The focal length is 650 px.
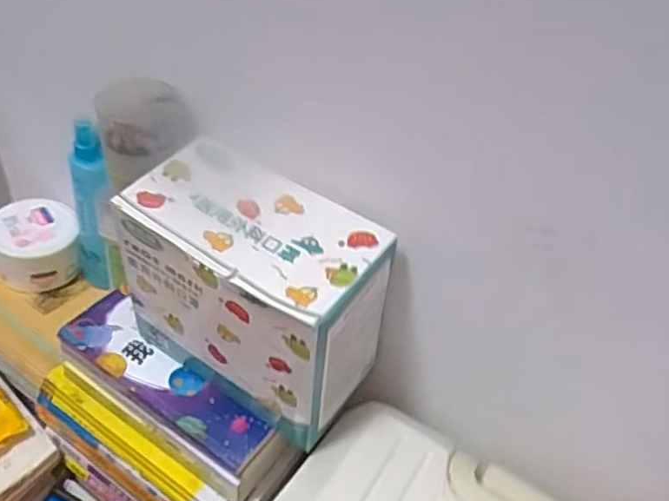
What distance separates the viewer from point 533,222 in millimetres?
395

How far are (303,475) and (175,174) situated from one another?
247mm

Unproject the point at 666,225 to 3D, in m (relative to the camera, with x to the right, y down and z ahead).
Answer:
(0.179, -0.014, 0.360)

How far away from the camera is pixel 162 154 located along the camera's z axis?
0.512 metres

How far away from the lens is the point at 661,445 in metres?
0.453

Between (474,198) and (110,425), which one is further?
(110,425)

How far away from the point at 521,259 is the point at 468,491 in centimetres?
17.9

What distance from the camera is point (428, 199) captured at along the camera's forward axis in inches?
16.70

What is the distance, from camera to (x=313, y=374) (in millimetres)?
437

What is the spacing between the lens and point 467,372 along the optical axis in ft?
1.669

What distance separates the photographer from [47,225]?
71.1 cm

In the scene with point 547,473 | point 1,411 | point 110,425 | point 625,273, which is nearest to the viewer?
point 625,273

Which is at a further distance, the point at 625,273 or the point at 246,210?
the point at 246,210

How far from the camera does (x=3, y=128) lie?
0.714 metres

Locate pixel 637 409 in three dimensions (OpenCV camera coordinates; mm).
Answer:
(204, 107, 453)

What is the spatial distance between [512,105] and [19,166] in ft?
2.007

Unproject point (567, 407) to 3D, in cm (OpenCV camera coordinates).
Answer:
(16.7, 11.3, 48.0)

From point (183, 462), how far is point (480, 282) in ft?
0.979

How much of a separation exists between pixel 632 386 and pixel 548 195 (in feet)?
0.539

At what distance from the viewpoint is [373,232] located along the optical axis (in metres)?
0.455

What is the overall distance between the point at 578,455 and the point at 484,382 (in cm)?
8.2

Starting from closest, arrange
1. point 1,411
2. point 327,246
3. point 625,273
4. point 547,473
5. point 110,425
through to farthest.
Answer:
point 625,273 → point 327,246 → point 547,473 → point 110,425 → point 1,411
